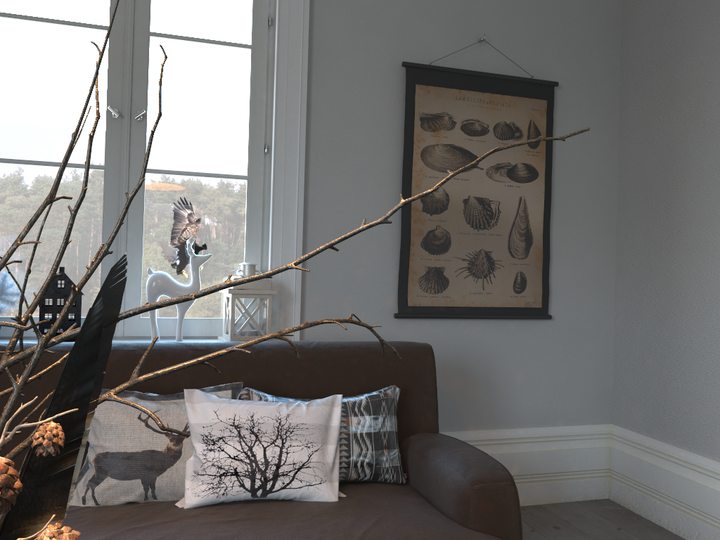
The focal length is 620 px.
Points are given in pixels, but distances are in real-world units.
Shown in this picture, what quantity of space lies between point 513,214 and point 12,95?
216 centimetres

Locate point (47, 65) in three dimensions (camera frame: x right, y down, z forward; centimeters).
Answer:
(-122, -78, 243)

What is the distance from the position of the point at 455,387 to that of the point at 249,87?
1611 millimetres

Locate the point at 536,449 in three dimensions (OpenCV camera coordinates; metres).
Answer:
(0.83, 0.87, 2.95)

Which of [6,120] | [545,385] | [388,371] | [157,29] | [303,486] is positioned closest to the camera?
[303,486]

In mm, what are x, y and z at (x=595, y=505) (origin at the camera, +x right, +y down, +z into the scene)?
(1115, 1134, 2946)

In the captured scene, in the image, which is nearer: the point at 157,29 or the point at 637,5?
the point at 157,29

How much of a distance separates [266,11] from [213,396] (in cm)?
172

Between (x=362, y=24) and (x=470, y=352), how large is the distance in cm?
156

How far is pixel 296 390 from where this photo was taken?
2020mm

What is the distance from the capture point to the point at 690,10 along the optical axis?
2.71 m

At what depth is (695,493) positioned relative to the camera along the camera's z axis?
2.55 meters

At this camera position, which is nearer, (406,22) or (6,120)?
(6,120)

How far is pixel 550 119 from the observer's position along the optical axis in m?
2.97

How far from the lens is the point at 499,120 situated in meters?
2.89

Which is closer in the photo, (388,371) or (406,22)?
(388,371)

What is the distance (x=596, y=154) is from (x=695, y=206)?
59 cm

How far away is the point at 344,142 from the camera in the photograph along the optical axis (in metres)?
2.72

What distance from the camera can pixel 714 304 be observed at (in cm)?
254

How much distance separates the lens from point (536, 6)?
300 centimetres

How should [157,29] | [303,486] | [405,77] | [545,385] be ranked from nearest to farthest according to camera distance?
1. [303,486]
2. [157,29]
3. [405,77]
4. [545,385]

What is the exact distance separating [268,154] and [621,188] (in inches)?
68.5

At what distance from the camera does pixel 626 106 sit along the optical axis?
3077 mm
